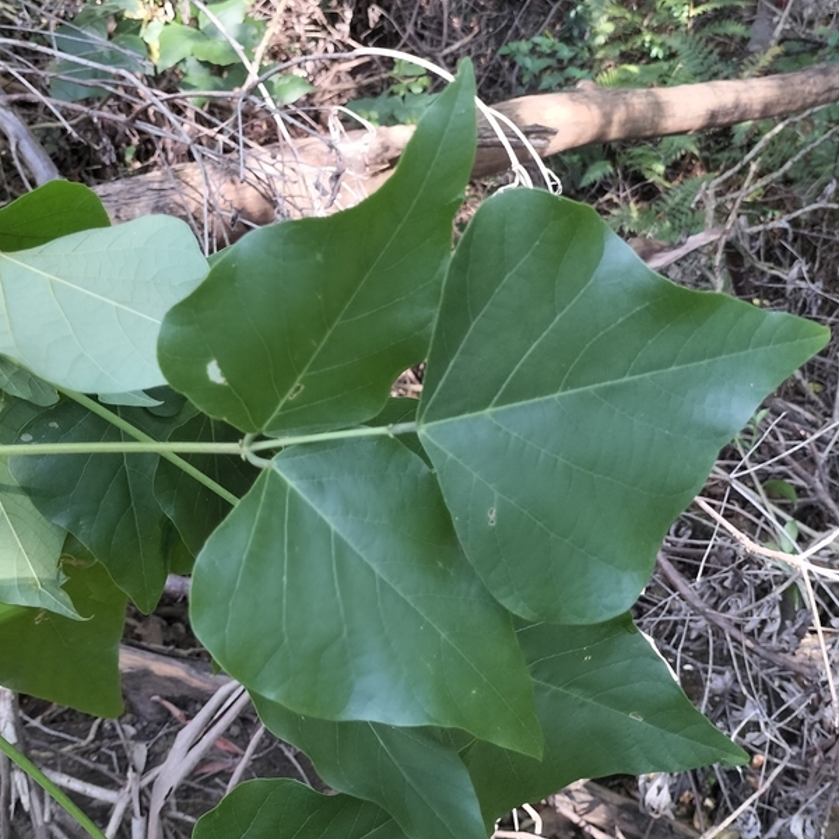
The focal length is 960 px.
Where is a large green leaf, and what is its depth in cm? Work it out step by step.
Location: (581, 402)
Endpoints: (554, 620), (597, 216)
Size in the image = sqrt((597 - 554)^2 + (620 - 216)^2) = 406 px
Physical size: about 12.2 cm
Depth = focal length * physical size / size in the image = 960 * 12.2 / 406 = 28.8 cm
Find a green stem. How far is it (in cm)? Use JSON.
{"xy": [157, 445], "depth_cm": 30.0}
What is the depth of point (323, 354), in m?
0.289
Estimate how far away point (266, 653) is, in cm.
28.6
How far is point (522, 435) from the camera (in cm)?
29.1
